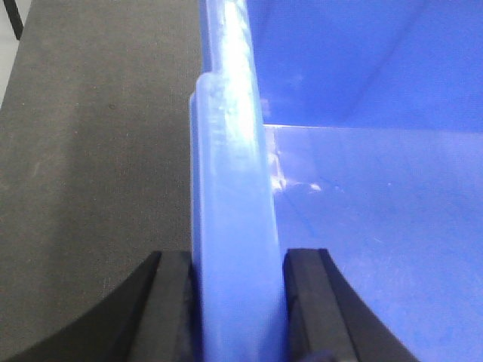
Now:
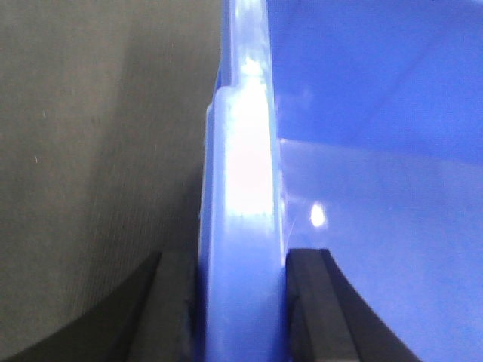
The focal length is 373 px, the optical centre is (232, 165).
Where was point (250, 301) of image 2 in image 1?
moved
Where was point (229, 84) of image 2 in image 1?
moved
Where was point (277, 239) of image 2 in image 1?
moved
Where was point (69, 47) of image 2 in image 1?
[107, 59]
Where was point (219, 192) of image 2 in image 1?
moved
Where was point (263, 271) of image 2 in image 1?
moved
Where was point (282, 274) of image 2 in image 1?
moved
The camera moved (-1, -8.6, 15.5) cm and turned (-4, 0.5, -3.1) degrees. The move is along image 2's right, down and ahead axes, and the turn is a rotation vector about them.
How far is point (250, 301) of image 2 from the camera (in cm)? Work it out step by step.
In image 1: it moved, so can't triangulate
Depth ~ 9.4 cm
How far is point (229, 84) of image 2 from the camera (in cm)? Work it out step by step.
In image 1: it moved, so can't triangulate
Depth ~ 13.4 cm
